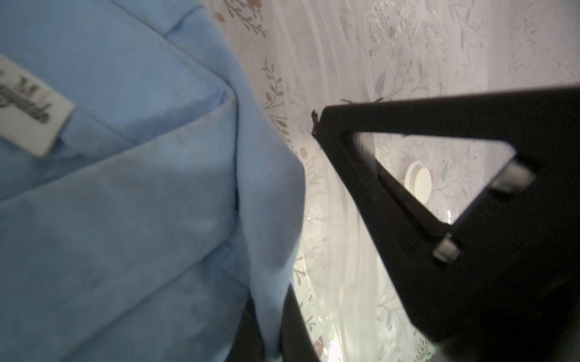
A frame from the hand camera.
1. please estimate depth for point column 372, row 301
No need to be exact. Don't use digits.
Twenty centimetres
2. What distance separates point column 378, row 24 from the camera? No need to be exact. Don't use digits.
Nineteen centimetres
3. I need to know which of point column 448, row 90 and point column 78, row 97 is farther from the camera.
Point column 448, row 90
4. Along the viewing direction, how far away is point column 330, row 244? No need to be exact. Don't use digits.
Seventeen centimetres
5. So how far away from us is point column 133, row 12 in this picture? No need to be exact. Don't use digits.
Eight centimetres
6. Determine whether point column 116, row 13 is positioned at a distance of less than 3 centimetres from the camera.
No
